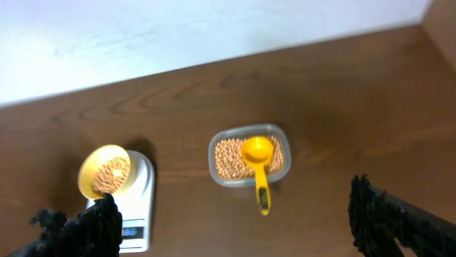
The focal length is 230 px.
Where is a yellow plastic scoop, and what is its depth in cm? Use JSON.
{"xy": [257, 152], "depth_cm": 47.8}
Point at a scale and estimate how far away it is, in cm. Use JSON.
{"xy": [133, 200], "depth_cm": 49.6}
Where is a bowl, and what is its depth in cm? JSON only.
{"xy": [108, 152], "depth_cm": 51.8}
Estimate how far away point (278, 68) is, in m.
0.647
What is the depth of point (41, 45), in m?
0.591
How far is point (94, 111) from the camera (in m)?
0.687
